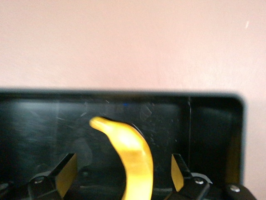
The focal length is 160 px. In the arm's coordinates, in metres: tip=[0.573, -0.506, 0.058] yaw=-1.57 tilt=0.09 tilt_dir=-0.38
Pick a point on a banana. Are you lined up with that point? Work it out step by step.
Banana: at (130, 156)
Going straight down, the gripper lands at: (124, 152)
Error right in the picture ≈ 0.007 m
Error up in the picture ≈ -0.004 m
Picture right, in the arm's axes = (cos(yaw), sin(yaw)) = (cos(-1.57), sin(-1.57)) = (0.001, -1.000)
Picture up, in the arm's axes = (-sin(yaw), cos(yaw)) = (1.000, 0.001)
Move = error right * picture right + error up * picture up = 0.007 * (0.001, -1.000) + (-0.004) * (1.000, 0.001) = (-0.004, -0.007) m
Target = tip + move = (0.573, -0.506) + (-0.004, -0.007) = (0.569, -0.513) m
Length of the move = sqrt((-0.004)^2 + (-0.007)^2) = 0.008 m
Lined up (within 0.02 m)? 0.008 < 0.02, so yes
